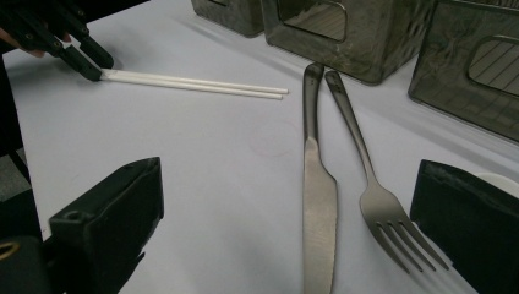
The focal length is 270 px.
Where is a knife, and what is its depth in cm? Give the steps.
Pixel: (320, 189)
Endpoints: (304, 178), (333, 178)
Apparent size = 333 - 304 = 29 px
Actual size: about 1.9 cm
Depth = focal length * actual size / apparent size = 270 * 1.9 / 29 = 17.7 cm
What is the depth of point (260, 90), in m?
0.25
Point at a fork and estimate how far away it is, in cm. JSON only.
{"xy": [386, 217], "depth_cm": 15.0}
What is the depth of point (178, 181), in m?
0.19
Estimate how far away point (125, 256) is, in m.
0.07
